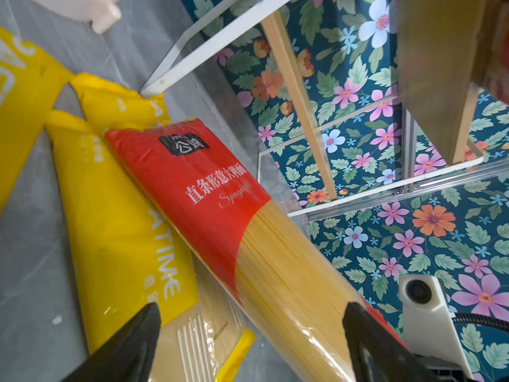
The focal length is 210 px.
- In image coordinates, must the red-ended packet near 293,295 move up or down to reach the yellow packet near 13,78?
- up
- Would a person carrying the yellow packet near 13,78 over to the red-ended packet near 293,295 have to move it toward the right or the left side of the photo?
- right
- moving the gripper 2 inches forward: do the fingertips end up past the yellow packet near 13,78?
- no
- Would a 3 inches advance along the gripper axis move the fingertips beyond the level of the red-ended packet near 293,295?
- yes
